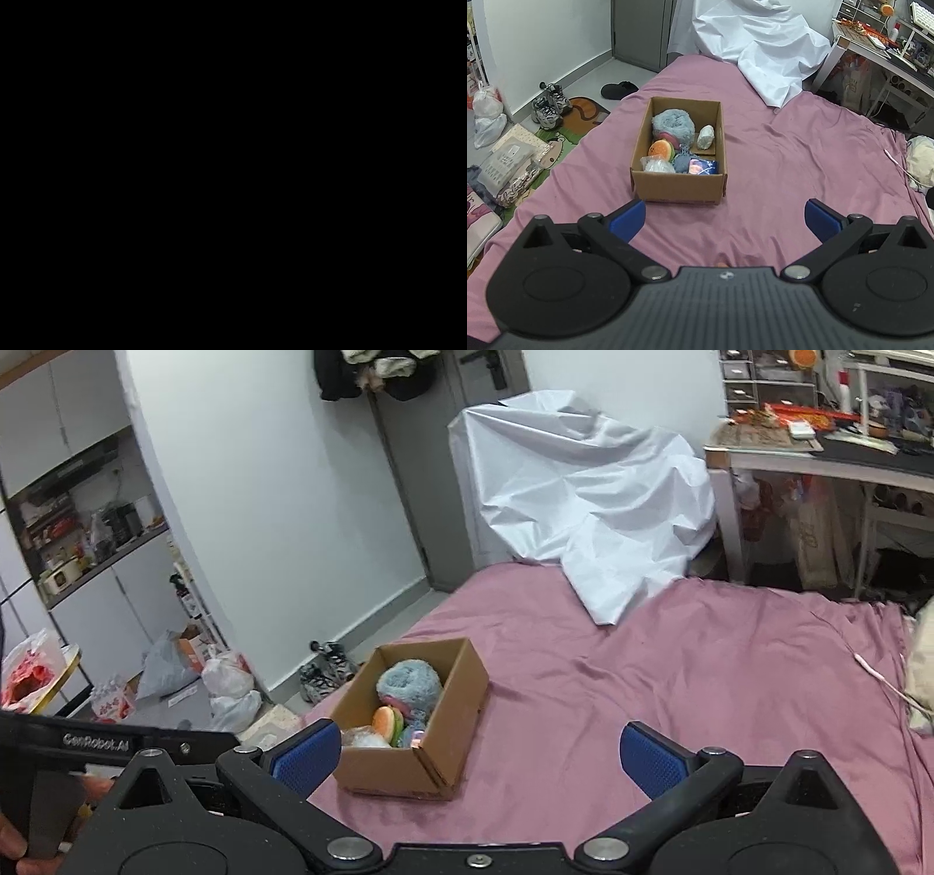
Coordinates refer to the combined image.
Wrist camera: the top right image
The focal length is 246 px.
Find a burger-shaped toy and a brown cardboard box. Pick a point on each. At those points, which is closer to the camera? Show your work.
Burger-shaped toy: pixel (662, 150), depth: about 46.4 cm
Brown cardboard box: pixel (678, 188), depth: about 39.3 cm
Comparison: 39.3 < 46.4
Answer: brown cardboard box
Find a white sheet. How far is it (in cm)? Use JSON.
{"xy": [745, 32], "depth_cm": 91.2}
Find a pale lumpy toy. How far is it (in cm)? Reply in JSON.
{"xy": [706, 136], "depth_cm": 50.7}
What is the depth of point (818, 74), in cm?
91.8
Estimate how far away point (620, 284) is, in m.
0.051
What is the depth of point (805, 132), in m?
0.637
